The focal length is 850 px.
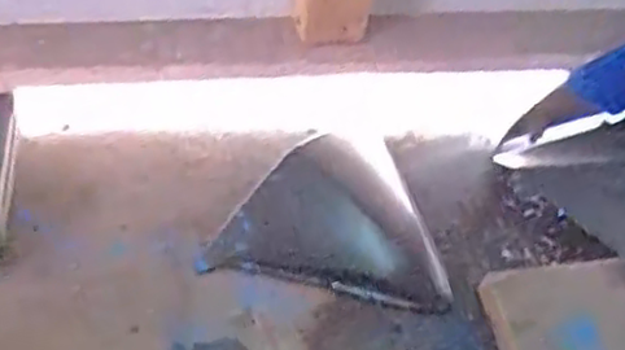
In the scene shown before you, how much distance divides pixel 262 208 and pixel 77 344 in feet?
0.641

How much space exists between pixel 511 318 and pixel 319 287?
0.162 metres

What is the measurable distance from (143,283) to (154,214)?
7.1 cm

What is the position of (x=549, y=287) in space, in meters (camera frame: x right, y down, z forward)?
(0.200, 0.096, 0.743)

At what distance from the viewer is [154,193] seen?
77.7 cm

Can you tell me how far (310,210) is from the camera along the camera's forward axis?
0.747 m

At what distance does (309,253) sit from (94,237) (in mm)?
195

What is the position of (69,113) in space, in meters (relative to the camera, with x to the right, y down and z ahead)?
(-0.228, -0.058, 0.783)

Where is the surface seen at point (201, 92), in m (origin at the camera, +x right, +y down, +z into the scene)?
(-0.101, -0.075, 0.772)

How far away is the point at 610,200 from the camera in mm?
851

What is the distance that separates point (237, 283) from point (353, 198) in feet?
0.415

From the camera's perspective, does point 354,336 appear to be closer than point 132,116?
Yes

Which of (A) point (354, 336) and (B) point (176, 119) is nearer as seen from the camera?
(A) point (354, 336)

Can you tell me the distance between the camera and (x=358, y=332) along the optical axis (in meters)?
0.715

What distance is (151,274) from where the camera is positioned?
0.729 meters

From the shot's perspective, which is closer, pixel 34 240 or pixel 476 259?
pixel 34 240

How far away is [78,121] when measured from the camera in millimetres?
801

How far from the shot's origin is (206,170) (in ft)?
2.576

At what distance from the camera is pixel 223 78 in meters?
0.749

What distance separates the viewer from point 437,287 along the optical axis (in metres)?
0.732
